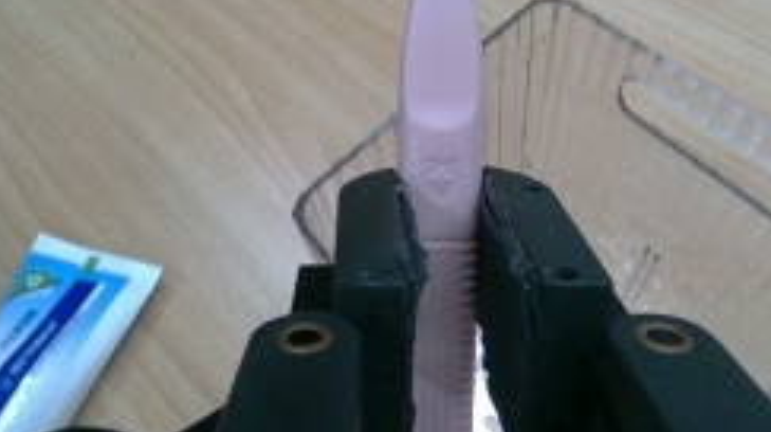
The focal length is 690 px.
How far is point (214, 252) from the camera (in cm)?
28.1
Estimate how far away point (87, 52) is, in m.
0.354
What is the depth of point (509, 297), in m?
0.083
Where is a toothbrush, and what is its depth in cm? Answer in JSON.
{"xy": [442, 52], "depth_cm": 9.8}
